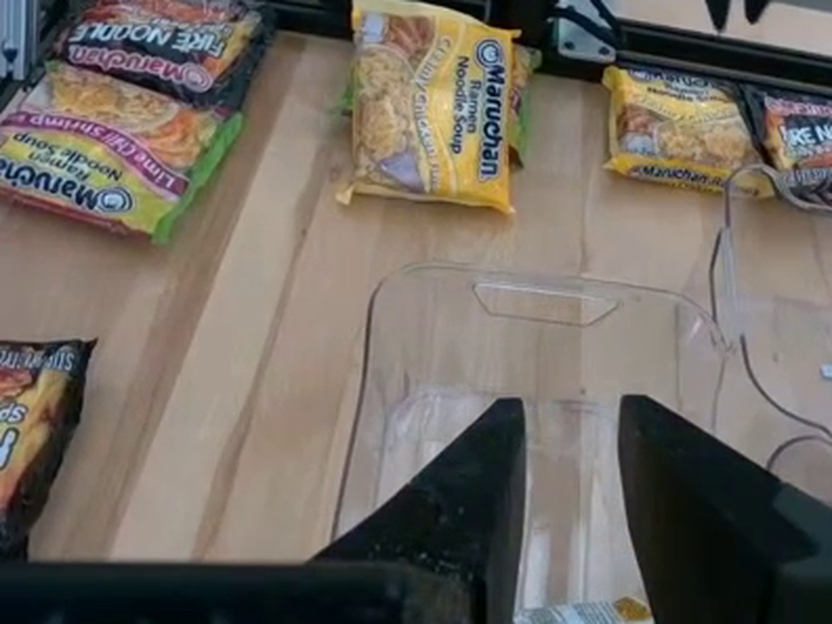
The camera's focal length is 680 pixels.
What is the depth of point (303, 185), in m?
0.473
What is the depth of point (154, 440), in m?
0.360
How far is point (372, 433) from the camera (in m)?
0.380
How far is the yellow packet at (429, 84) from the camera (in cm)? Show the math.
Actual size ≈ 13.6 cm
Edges: (424, 198), (434, 7)
Size in pixels = sqrt((434 - 424)^2 + (198 - 7)^2) = 191 px
Depth = focal length * actual size / size in pixels = 680 * 13.6 / 191 = 48.4 cm
